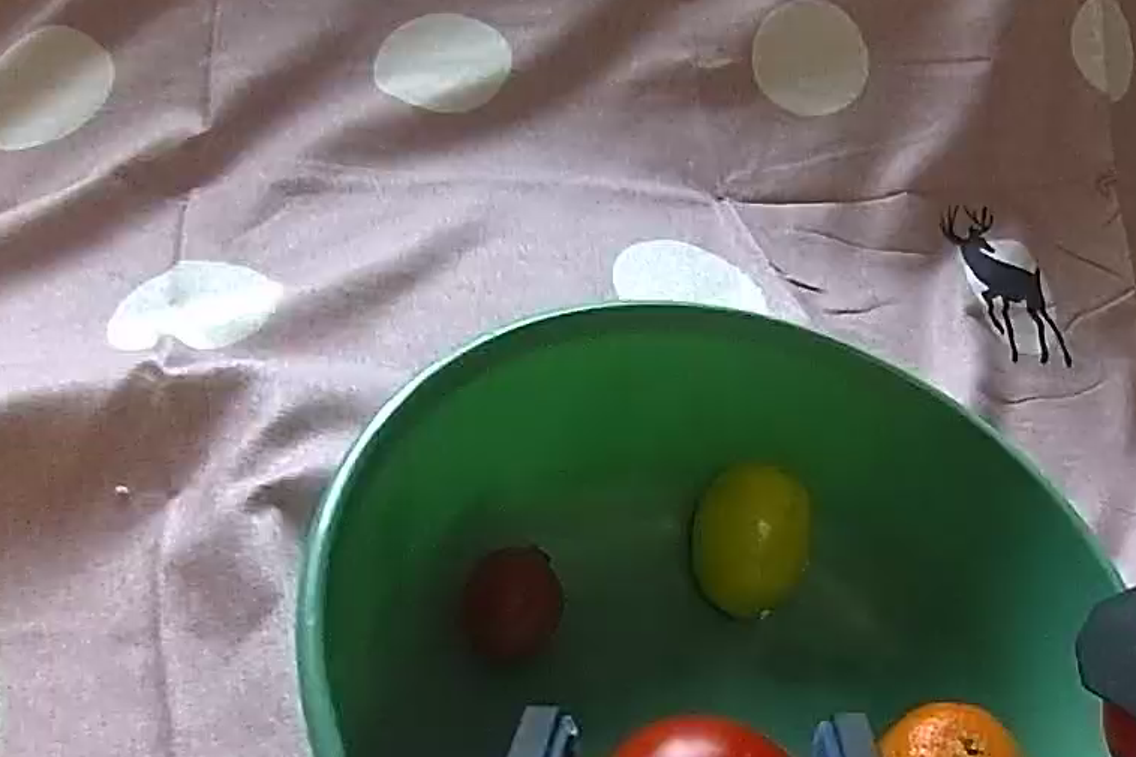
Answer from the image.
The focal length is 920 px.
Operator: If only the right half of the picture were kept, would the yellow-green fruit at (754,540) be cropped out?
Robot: no
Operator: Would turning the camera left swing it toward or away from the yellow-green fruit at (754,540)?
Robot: away from
